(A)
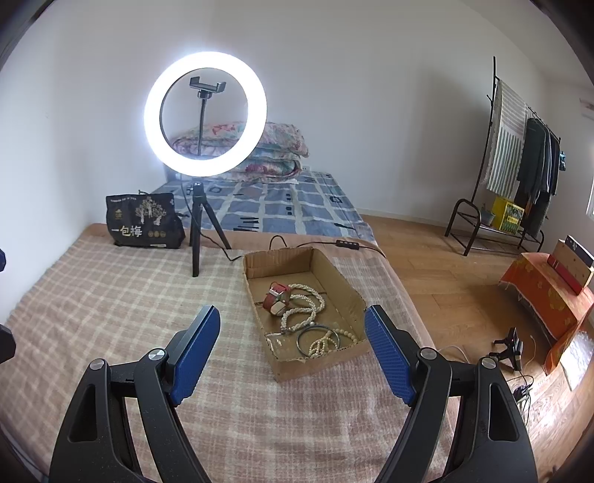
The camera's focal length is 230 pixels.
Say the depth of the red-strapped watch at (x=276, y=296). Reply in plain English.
It's about 0.37 metres away.
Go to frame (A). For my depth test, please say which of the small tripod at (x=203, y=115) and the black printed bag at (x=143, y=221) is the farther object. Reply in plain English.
The black printed bag is further away.
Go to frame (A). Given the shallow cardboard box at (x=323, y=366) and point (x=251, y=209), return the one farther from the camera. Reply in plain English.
Point (x=251, y=209) is the more distant one.
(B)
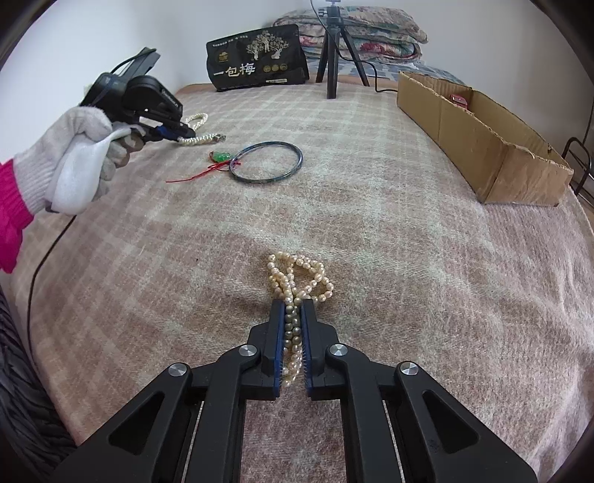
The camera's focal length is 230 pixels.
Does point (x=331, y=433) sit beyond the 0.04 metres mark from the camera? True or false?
True
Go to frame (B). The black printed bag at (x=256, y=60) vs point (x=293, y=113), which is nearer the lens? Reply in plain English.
Point (x=293, y=113) is the nearer one.
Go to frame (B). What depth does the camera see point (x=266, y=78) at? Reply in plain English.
Depth: 0.40 metres.
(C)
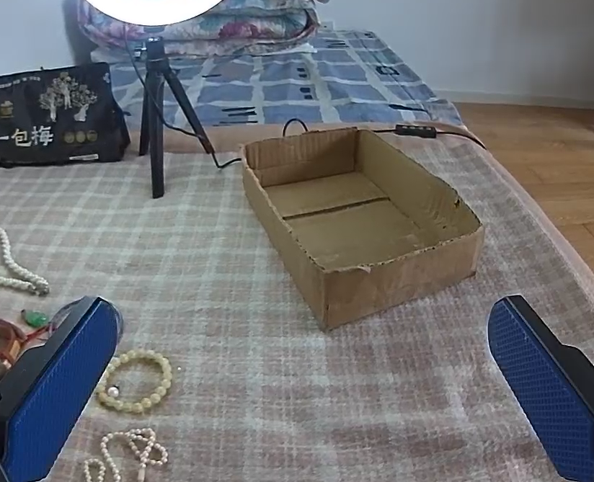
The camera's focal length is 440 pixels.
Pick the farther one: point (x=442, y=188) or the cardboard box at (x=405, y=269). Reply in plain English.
Point (x=442, y=188).
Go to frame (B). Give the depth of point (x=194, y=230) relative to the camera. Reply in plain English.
0.16 metres or so.
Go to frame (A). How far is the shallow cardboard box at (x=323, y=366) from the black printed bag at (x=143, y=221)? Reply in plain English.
Close to 0.54 metres.
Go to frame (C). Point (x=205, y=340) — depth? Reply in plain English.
Roughly 0.35 metres.
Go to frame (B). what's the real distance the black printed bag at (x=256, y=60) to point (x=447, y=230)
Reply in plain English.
Just about 0.51 metres.
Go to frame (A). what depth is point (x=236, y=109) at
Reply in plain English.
1.37 metres from the camera.
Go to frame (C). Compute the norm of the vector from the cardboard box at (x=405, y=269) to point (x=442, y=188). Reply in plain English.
~0.14 metres
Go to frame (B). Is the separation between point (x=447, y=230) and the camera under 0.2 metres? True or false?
True
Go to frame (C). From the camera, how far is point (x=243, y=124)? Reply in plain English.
The camera is 0.72 metres from point (x=243, y=124).
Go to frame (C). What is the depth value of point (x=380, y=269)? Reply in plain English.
0.33 metres or so.
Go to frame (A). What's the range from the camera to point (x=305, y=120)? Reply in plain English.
1.45 metres from the camera.
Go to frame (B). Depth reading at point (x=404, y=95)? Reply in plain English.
Close to 0.25 metres.
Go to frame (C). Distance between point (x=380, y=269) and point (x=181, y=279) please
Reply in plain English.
I'd say 0.19 metres.
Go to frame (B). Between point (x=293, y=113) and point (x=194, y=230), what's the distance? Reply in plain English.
About 0.23 metres apart.
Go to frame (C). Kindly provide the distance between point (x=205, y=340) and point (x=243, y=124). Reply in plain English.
approx 0.46 metres
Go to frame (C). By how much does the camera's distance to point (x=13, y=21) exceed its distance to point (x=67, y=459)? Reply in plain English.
It's 0.55 metres farther away.
